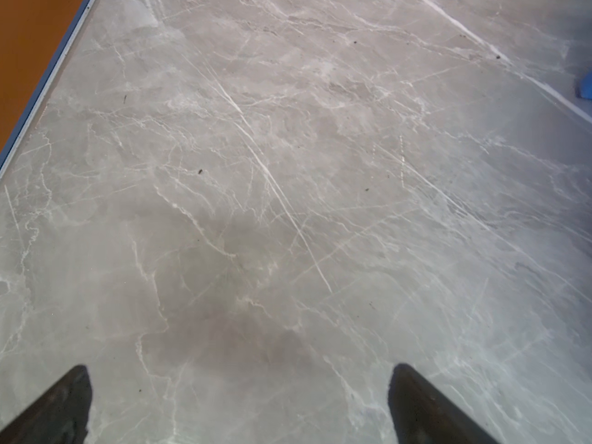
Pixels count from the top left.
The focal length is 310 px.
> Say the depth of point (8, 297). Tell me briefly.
Seen from the camera, point (8, 297) lies at a depth of 193mm.
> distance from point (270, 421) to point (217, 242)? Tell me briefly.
A straight line from point (270, 421) to point (217, 242) would be 107mm long.
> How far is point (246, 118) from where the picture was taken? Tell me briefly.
Measured from the camera, point (246, 118) is 252mm away.
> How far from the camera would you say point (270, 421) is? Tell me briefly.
The distance from the camera to point (270, 421) is 182mm.
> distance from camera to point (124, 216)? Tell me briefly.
Point (124, 216) is at a depth of 218mm.
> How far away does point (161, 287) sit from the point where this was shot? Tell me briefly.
Along the camera's viewing axis, point (161, 287) is 203mm out.
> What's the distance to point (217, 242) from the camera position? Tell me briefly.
From the lens, point (217, 242) is about 215mm away.
